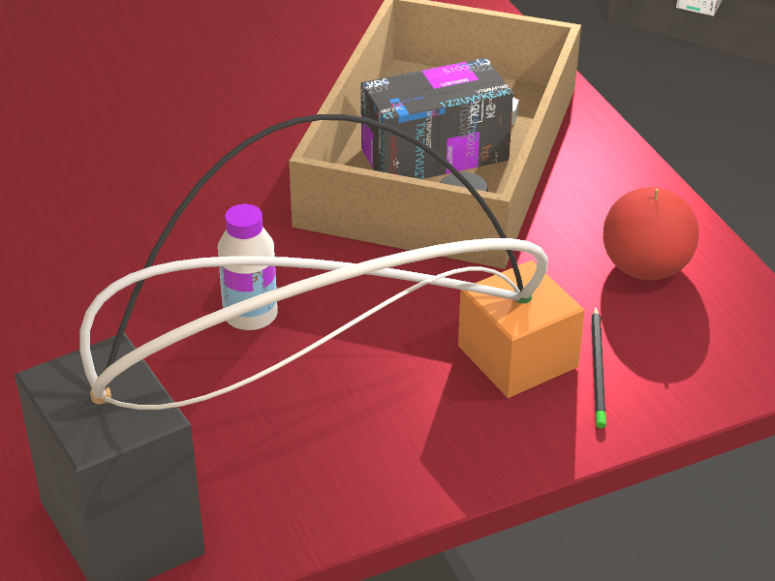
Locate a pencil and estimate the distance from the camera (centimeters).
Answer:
(598, 370), 130.6 centimeters

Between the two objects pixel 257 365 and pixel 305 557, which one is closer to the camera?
pixel 305 557

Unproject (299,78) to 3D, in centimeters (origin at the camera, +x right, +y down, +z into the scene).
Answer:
(-9.0, -21.8, 164.3)

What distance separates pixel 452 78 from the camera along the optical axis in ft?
4.91

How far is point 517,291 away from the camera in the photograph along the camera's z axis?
1272 millimetres

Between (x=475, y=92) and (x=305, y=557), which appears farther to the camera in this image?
(x=475, y=92)

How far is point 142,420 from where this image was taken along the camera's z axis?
107.8cm

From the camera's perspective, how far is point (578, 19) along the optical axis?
287.9 cm

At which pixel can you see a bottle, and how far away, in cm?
(247,278), 131.5 cm

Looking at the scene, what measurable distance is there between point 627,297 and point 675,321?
48mm

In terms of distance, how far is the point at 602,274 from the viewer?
140.9 cm

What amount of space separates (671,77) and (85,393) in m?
1.83

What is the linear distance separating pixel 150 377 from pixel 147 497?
0.08 m

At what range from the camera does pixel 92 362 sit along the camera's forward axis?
42.65 inches

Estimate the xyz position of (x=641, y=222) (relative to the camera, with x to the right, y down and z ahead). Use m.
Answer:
(0.216, -0.058, 1.355)

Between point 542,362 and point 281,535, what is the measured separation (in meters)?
0.26

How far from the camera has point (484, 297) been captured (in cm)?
128.4

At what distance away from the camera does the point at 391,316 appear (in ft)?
4.48
